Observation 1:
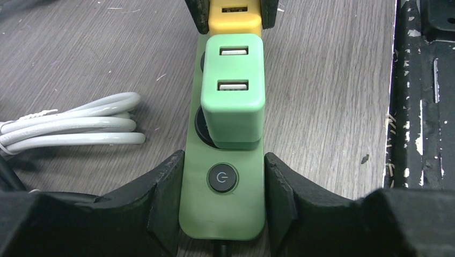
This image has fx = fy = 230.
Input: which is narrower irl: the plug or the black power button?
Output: The black power button.
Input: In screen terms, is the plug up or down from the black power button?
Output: Up.
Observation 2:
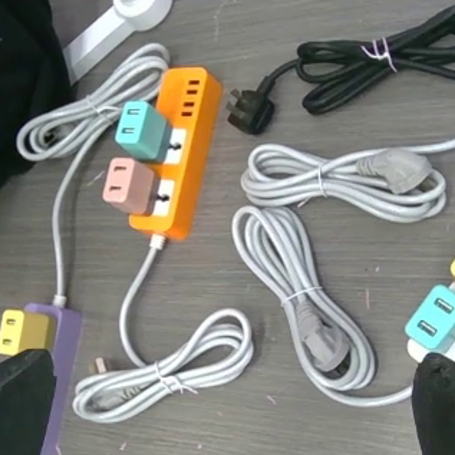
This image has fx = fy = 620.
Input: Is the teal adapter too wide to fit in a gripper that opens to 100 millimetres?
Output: No.
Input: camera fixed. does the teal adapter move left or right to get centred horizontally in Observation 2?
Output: Right.
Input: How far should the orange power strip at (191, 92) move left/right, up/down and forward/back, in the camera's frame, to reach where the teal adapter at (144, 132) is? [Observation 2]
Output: Left: 38 millimetres / down: 47 millimetres / back: 39 millimetres.
